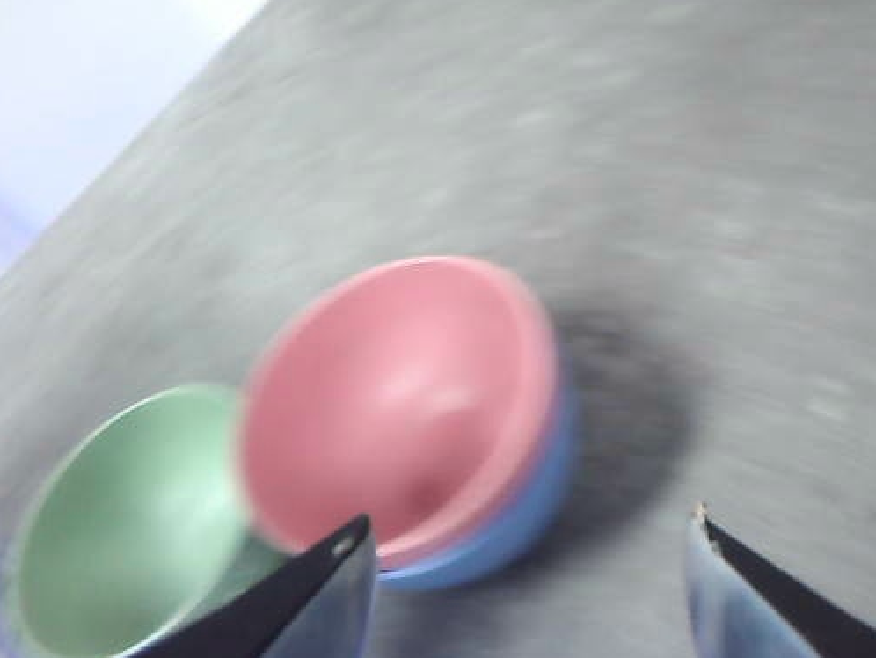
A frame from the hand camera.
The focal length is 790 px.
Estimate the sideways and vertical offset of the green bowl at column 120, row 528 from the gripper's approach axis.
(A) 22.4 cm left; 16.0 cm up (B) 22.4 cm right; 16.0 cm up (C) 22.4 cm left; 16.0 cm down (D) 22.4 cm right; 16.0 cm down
(C) 22.4 cm left; 16.0 cm down
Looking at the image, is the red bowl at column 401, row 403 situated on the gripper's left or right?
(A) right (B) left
(B) left
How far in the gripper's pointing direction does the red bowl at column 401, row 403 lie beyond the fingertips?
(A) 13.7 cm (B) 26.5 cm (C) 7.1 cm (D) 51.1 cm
(B) 26.5 cm
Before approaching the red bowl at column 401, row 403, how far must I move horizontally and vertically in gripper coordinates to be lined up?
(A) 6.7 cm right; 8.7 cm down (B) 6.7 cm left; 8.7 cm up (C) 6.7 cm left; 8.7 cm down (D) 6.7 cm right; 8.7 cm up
(C) 6.7 cm left; 8.7 cm down
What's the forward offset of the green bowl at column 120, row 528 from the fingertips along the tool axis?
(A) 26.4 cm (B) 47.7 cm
(A) 26.4 cm
